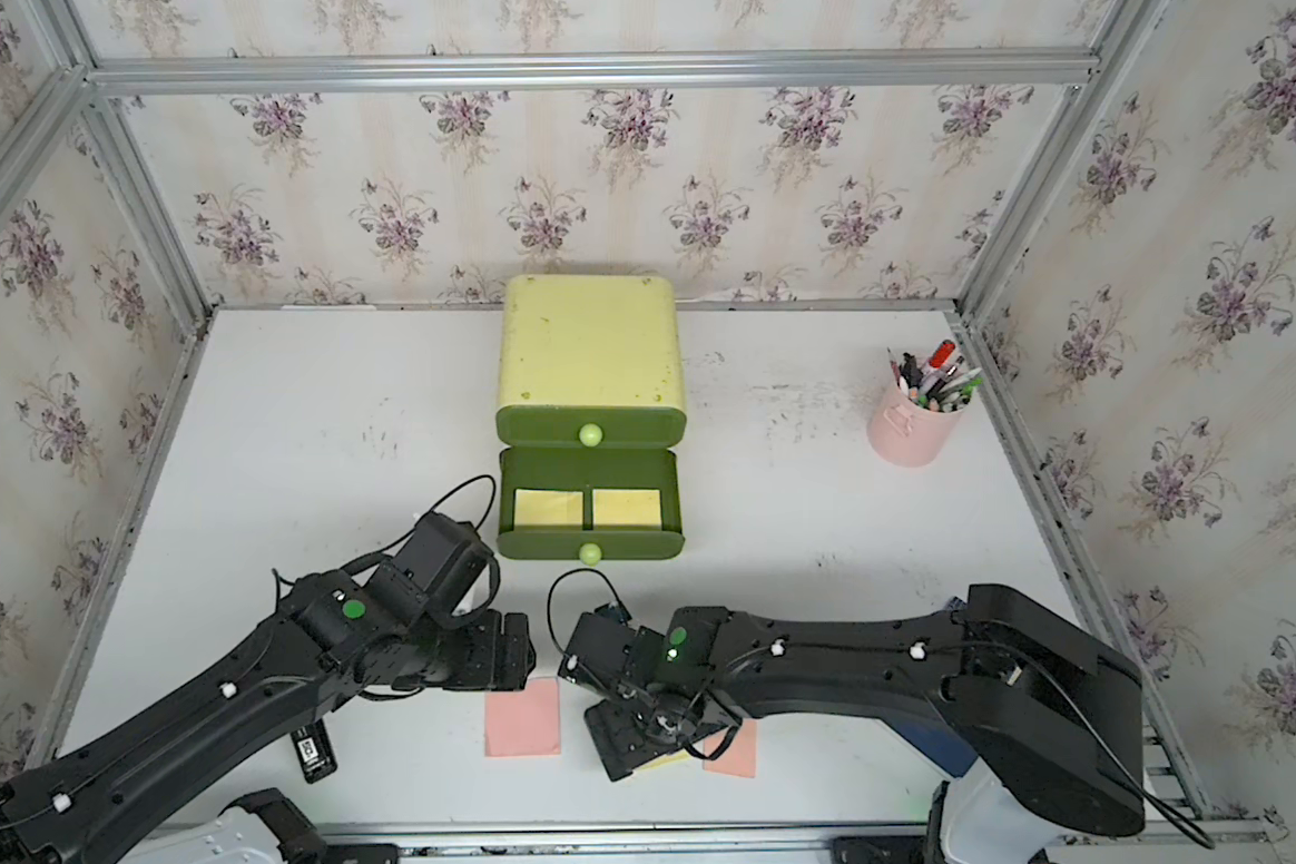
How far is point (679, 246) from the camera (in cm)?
120.6
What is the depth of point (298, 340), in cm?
124.1
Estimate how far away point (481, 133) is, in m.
1.06
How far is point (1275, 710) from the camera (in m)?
0.78
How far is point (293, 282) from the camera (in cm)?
122.7
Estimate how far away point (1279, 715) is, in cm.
77.8
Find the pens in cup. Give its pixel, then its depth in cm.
(942, 381), 101.5 cm
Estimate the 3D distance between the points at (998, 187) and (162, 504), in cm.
118.9
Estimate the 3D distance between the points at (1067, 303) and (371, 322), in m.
0.97
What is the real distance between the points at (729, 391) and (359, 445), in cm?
51.1
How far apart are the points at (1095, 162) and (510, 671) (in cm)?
94.2
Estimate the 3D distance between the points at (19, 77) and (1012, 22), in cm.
111.3
